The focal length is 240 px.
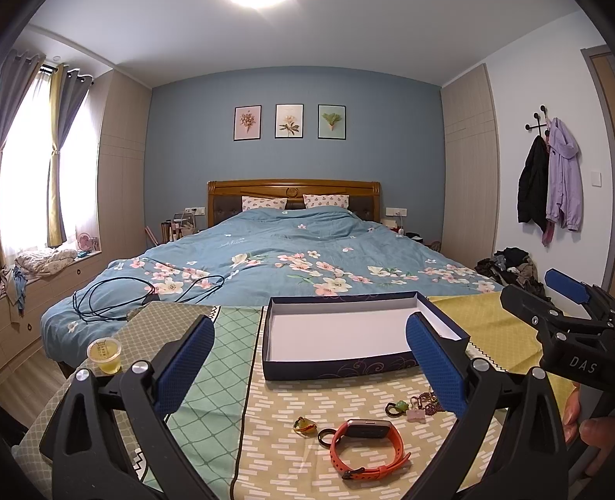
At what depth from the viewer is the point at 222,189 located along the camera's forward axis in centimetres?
234.0

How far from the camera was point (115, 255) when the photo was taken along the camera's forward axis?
190.7 cm

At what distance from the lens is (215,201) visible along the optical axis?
2.351m

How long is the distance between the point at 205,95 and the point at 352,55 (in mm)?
1685

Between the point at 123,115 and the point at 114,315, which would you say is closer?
the point at 114,315

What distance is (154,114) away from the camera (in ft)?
7.104

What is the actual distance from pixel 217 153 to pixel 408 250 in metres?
2.152

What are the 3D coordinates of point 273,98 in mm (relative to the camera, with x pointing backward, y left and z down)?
(-2207, 368, -1636)

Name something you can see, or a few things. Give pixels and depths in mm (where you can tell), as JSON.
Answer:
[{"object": "yellow-green charm", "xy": [305, 424], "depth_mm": 189}, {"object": "open dark blue box", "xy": [346, 340], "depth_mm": 352}, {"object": "small black ring", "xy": [325, 436]}, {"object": "orange watch band", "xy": [367, 445]}, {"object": "dark cable", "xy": [124, 297]}]

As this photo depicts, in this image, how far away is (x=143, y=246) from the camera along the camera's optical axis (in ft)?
7.982

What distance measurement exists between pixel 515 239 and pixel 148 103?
13.522 ft

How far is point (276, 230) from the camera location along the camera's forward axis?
1558mm

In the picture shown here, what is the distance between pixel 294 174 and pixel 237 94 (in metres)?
1.162

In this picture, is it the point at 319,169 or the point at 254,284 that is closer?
the point at 254,284

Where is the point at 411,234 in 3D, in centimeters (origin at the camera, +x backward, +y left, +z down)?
(-253.1, -117.0, -17.5)

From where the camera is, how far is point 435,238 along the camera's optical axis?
8.506ft

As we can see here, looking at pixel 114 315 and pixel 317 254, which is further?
pixel 317 254

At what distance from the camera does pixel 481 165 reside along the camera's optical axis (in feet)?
5.765
